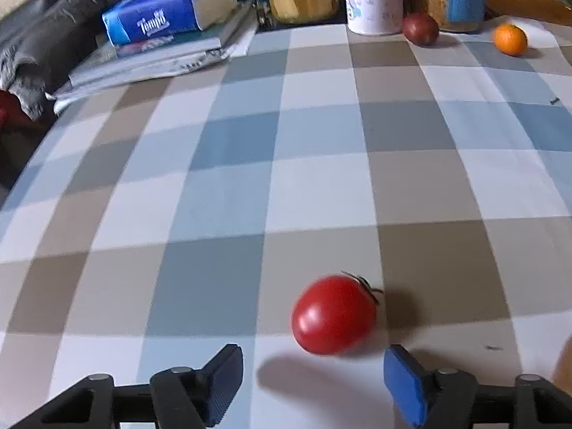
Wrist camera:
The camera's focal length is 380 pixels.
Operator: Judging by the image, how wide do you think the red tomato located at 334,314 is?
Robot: A grasp on the red tomato located at 334,314 requires a jaw opening of about 3.6cm.
